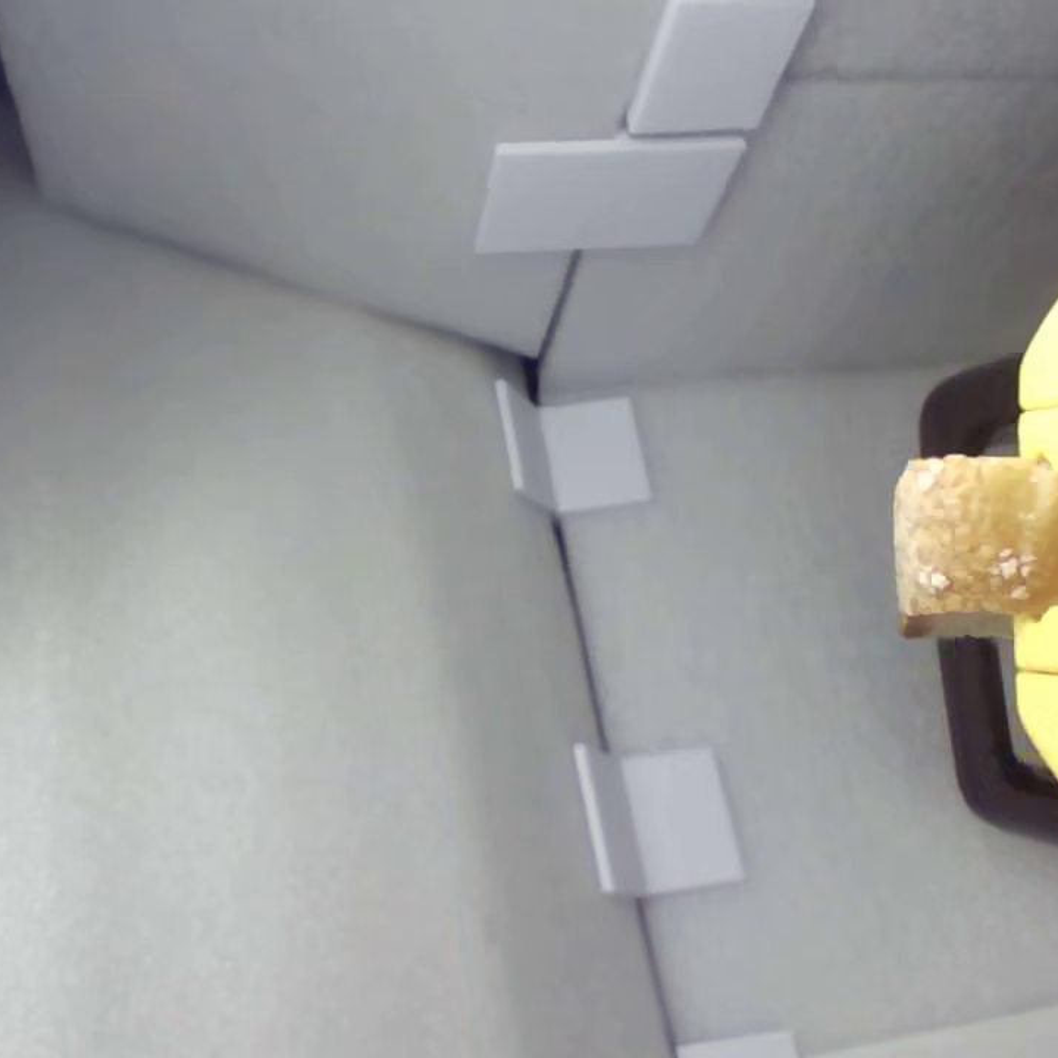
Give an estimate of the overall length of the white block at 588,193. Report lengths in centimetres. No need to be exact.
13 centimetres

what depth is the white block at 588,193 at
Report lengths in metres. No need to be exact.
0.57 metres

